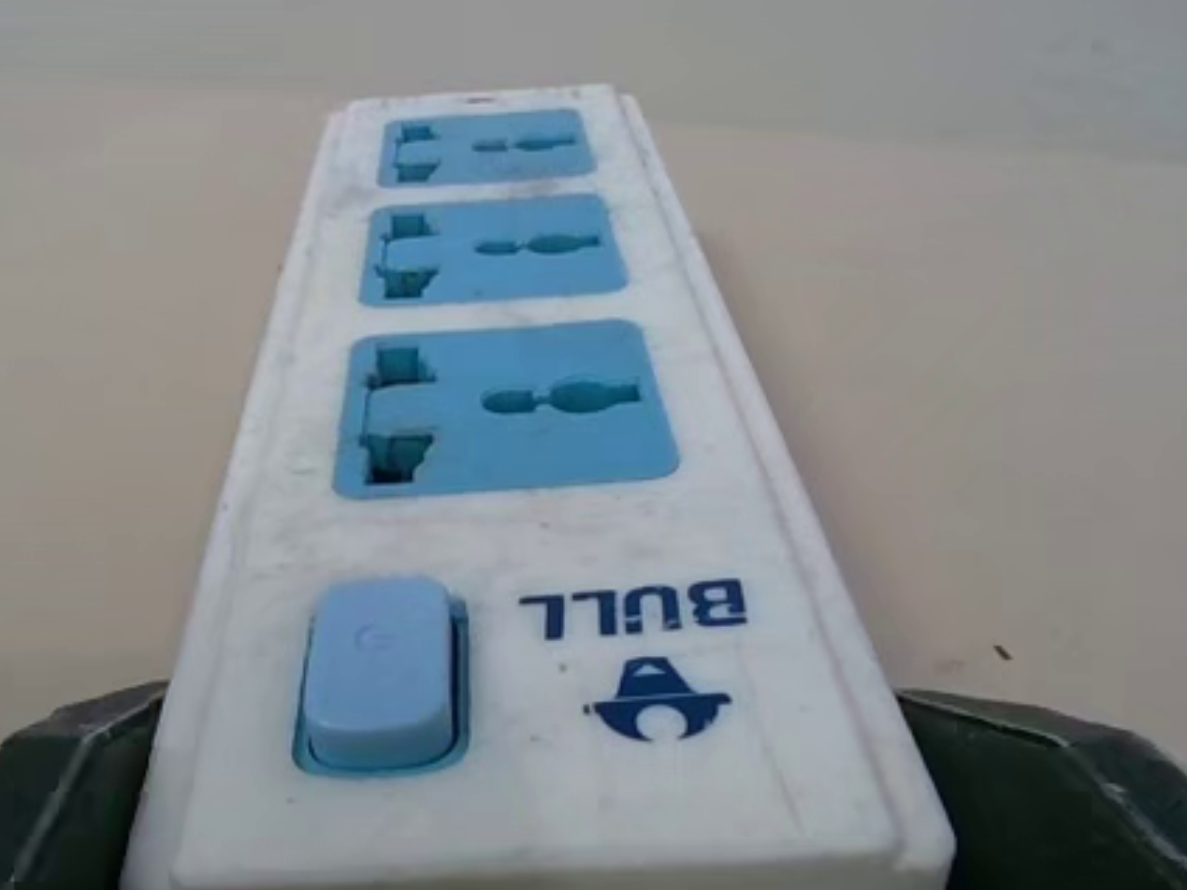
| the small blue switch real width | 1.1 centimetres |
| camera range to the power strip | 7.7 centimetres |
